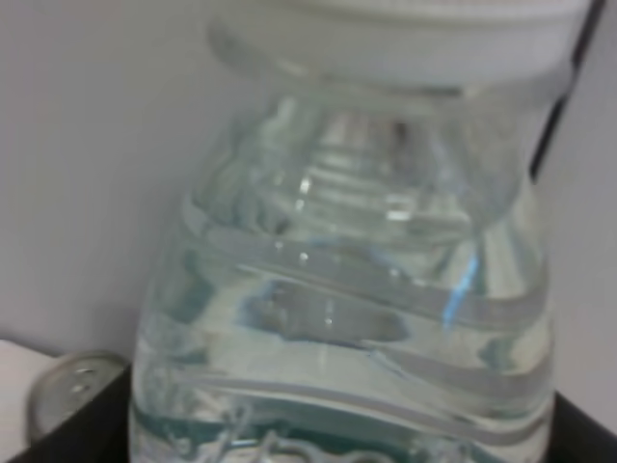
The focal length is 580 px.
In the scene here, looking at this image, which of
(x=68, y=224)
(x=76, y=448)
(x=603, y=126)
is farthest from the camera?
(x=68, y=224)

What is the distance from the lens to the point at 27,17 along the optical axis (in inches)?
11.93

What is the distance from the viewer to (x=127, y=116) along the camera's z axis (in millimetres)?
327

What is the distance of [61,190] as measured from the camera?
36.8cm

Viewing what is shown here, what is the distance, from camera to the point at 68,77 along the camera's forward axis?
0.318 m

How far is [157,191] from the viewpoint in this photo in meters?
0.355

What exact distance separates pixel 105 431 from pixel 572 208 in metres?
0.281

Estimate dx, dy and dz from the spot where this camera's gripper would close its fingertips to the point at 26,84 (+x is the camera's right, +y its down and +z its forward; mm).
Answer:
(-159, -114, 205)

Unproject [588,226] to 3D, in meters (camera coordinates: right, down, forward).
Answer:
(0.155, -0.005, 0.322)

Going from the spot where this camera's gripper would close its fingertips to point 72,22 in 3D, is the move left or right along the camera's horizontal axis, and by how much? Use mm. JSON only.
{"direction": "left", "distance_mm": 124}

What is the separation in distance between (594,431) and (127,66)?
0.929 ft

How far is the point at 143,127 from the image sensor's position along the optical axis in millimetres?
330

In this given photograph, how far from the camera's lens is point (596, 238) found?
1.067 ft

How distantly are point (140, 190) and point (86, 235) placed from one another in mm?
61

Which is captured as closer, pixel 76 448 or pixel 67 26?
pixel 76 448

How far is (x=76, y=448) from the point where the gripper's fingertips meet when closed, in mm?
48

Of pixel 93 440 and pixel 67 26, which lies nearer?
pixel 93 440

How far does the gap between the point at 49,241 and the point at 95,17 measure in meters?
0.166

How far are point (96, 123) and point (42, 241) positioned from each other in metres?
0.112

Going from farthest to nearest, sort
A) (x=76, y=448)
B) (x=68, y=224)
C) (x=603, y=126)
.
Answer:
(x=68, y=224)
(x=603, y=126)
(x=76, y=448)

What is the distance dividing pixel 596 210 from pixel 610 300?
2.50 inches

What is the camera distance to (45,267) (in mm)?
414

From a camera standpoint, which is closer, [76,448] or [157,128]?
[76,448]

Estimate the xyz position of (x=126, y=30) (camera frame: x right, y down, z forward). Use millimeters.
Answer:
(-92, -105, 300)

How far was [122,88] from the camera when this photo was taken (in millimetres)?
317

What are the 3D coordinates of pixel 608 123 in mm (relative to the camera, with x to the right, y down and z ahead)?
(150, -55, 291)
